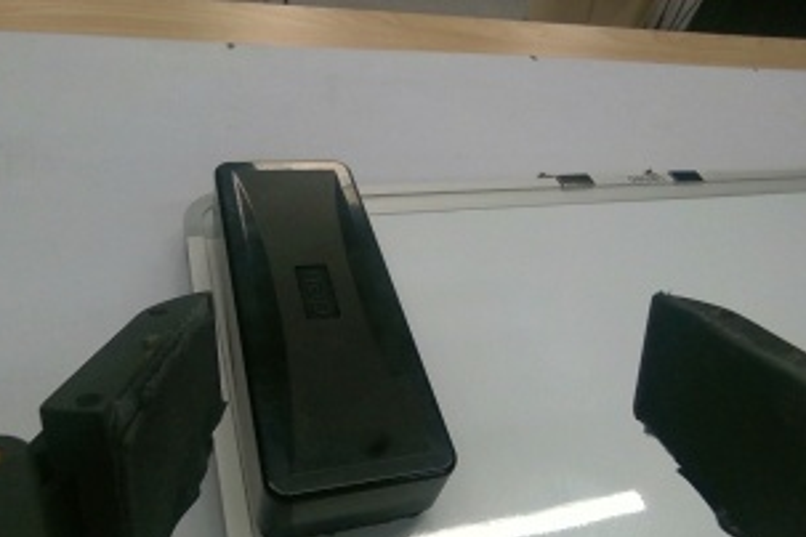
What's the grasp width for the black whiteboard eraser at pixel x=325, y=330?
4.8 cm
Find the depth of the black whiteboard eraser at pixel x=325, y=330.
16.6 cm
